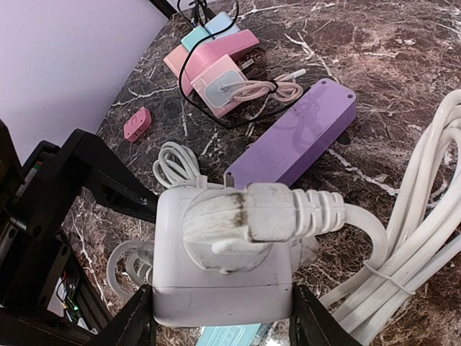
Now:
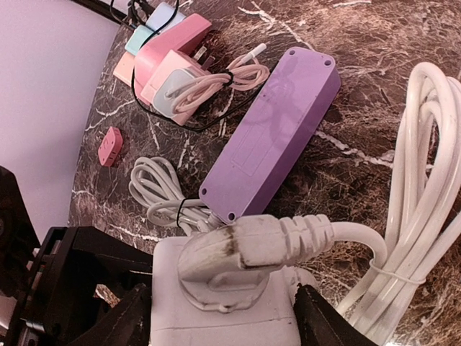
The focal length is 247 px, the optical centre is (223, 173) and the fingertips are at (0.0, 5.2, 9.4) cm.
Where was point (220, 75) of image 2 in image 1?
[269, 83]
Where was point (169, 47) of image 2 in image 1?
[224, 51]
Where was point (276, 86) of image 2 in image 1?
[305, 105]
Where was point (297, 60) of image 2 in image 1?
[326, 89]
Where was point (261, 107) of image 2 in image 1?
[290, 118]
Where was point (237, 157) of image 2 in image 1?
[263, 152]
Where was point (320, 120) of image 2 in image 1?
[333, 140]
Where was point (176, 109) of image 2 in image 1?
[234, 98]
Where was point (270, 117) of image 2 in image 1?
[296, 127]
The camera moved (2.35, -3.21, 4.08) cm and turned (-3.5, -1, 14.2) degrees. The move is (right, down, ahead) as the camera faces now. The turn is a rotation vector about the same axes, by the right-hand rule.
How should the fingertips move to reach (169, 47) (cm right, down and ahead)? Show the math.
In image 1: (224, 51)
Lens distortion: too large to triangulate
Estimated depth ≈ 24.0 cm
Right of the camera ≈ -5.9 cm
Down from the camera ≈ -13.6 cm
Offset = (right, down, depth) − fingertips = (-5.9, -13.6, 24.0) − (0.0, 5.2, 9.4) = (-5.9, -18.8, 14.6) cm
If I closed now, would that point be between the fingertips? no
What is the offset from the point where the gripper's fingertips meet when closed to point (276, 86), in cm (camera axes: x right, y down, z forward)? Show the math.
In image 1: (305, 105)
Lens distortion: too large to triangulate
Estimated depth ≈ 19.3 cm
Right of the camera ≈ 4.3 cm
Down from the camera ≈ -7.2 cm
Offset = (right, down, depth) − fingertips = (4.3, -7.2, 19.3) − (0.0, 5.2, 9.4) = (4.3, -12.4, 9.9) cm
If I closed now, would that point be between the fingertips? no
